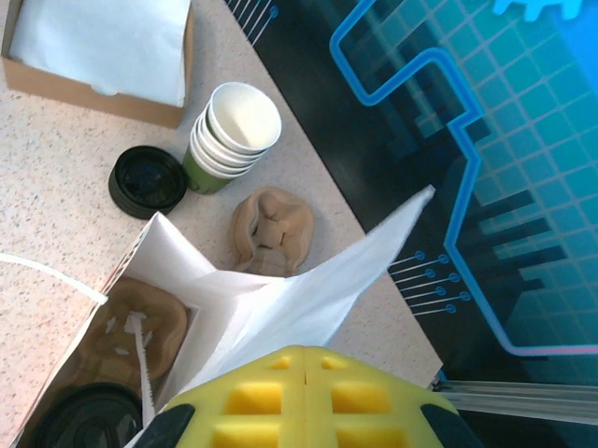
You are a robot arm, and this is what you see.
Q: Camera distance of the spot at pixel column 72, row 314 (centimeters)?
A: Approximately 42.0 centimeters.
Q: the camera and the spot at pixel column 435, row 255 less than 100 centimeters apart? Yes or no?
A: Yes.
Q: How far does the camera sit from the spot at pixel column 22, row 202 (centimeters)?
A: Approximately 42.8 centimeters.
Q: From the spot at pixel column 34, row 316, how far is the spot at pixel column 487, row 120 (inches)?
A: Approximately 23.7 inches.
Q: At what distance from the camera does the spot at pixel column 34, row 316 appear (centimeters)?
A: Approximately 40.1 centimeters.
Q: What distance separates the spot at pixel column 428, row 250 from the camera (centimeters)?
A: Approximately 63.1 centimeters.
